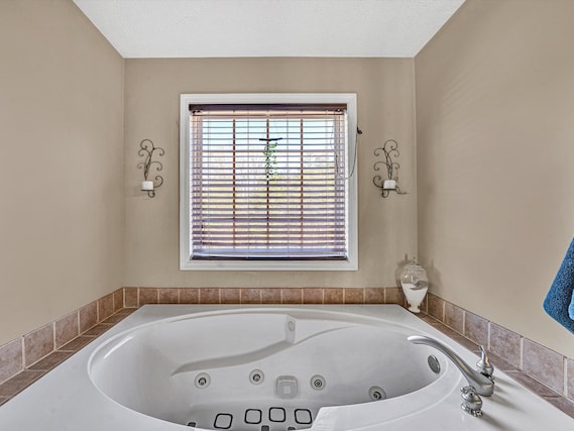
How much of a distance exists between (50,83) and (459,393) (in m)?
2.00

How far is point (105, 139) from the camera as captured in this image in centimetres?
160

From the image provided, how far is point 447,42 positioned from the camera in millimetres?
1519

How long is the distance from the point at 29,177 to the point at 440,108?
2.03 metres

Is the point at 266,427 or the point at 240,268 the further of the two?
the point at 240,268

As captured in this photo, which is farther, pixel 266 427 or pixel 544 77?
pixel 266 427

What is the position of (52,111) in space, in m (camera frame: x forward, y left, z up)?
(1.20, 1.04, 0.46)

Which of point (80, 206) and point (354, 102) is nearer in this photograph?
point (80, 206)

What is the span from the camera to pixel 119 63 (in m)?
1.75

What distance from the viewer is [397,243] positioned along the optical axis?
1831 mm

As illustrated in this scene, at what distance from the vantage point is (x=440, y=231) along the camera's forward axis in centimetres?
160

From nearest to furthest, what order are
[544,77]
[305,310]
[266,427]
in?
[544,77]
[266,427]
[305,310]

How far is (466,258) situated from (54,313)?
197cm

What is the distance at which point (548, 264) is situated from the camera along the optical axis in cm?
98

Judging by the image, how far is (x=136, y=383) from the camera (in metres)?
1.29

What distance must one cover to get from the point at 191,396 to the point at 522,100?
80.8 inches

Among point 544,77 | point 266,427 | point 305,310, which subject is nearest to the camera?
point 544,77

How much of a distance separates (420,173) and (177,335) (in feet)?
5.85

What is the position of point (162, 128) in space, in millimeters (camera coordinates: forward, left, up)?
(1809, 831, 581)

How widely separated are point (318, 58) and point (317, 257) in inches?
52.3

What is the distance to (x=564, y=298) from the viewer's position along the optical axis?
0.69 m

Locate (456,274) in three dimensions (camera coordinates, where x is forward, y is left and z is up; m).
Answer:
(1.47, -0.90, -0.31)

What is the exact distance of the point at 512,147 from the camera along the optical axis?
112 cm
